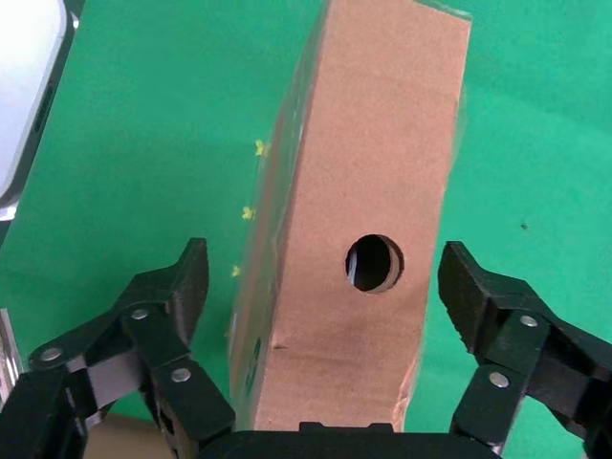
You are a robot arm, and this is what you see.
From the lens, the spot at (45, 234) is about 370 mm away.
The spot at (118, 219) lies at roughly 377 mm from the camera.
The image puts the spot at (601, 213) at a depth of 436 mm.
Looking at the spot at (426, 207) and the spot at (207, 198), the one further back is the spot at (207, 198).
distance from the spot at (601, 213) to the spot at (118, 219) is roughly 483 mm
Measured from the camera, the farther of the spot at (148, 89) and the spot at (268, 438) is the spot at (148, 89).
The direct distance between the spot at (45, 234) and the spot at (426, 207) works out to 360 mm.
